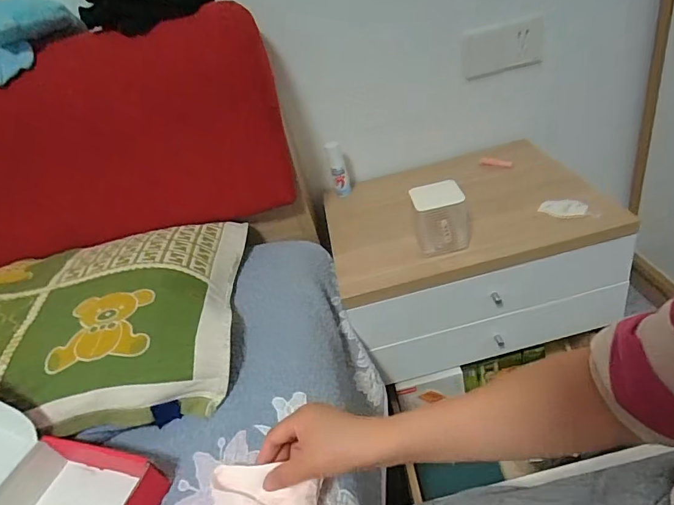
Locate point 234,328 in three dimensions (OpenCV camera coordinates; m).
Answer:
(-0.140, 0.105, 0.608)

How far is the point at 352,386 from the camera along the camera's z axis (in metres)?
0.672

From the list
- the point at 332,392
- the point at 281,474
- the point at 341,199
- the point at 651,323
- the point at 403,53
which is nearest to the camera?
the point at 651,323

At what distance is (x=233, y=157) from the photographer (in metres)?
0.874

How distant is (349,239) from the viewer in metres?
0.841

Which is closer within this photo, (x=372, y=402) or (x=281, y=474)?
(x=281, y=474)

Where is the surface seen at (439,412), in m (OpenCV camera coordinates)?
(0.090, 0.140, 0.372)

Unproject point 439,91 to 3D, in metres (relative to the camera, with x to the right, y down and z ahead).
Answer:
(0.221, -0.348, 0.911)

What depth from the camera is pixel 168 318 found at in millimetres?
548

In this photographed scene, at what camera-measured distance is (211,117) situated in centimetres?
78.1

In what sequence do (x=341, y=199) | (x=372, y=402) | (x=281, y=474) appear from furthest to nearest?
1. (x=341, y=199)
2. (x=372, y=402)
3. (x=281, y=474)

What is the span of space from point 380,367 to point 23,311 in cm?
52.9

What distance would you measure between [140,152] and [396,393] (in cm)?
65.8

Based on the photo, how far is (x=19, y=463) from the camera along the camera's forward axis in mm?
474

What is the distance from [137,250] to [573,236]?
2.169 feet

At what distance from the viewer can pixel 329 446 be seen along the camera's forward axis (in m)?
0.388

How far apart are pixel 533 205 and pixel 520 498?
1.619 ft

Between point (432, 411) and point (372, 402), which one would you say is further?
point (372, 402)

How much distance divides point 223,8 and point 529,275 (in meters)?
0.650

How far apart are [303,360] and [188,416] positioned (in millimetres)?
146

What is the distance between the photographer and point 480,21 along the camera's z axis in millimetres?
828

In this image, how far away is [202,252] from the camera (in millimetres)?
694

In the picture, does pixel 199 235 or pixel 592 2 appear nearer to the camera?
pixel 199 235
